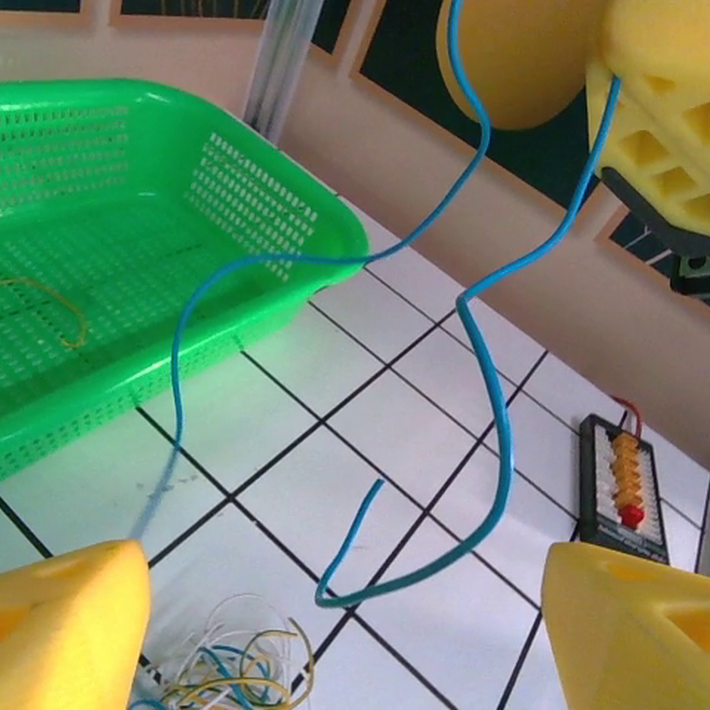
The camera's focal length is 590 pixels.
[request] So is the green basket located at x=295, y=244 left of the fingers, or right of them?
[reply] Left.
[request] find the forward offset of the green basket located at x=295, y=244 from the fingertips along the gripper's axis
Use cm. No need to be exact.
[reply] 42 centimetres.
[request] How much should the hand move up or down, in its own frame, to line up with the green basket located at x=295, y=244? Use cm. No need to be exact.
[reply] 6 centimetres down.
